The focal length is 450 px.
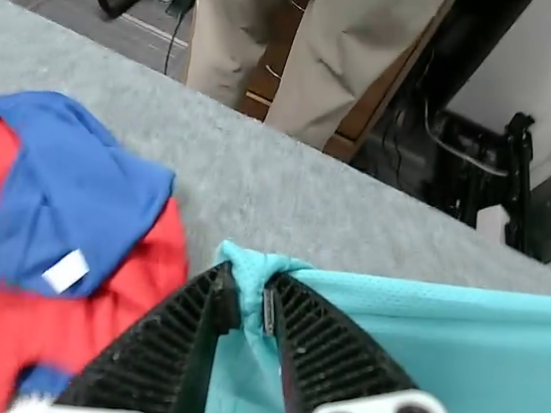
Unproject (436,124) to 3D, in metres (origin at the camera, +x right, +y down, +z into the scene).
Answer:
(0.465, -0.236, 1.321)

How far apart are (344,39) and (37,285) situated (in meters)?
0.47

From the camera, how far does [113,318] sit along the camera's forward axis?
26.5cm

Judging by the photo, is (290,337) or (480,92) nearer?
(290,337)

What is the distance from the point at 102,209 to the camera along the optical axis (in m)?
0.28

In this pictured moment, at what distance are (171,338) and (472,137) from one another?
134.8 centimetres

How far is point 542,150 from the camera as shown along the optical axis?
1.15 m

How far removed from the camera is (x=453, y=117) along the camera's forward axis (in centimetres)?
128.7

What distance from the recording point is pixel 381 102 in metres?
0.94

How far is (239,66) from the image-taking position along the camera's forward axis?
70.2cm

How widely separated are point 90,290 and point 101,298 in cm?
1.0

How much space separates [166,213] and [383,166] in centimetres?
109.9

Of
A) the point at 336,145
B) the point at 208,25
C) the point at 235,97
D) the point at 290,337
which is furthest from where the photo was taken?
the point at 336,145

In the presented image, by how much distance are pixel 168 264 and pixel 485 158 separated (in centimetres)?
118.2

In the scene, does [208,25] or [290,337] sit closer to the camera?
[290,337]

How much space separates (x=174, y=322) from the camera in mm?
103

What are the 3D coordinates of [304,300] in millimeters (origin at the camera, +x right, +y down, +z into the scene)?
(7, 24, 117)

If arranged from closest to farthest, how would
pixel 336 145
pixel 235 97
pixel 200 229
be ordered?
pixel 200 229 → pixel 235 97 → pixel 336 145

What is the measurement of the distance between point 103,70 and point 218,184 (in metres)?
0.16

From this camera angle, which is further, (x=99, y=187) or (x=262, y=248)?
(x=262, y=248)

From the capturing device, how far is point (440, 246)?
1.284 feet

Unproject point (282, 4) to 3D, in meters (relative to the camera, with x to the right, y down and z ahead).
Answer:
(0.010, -0.286, 0.642)

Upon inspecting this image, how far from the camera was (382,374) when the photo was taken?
0.09m
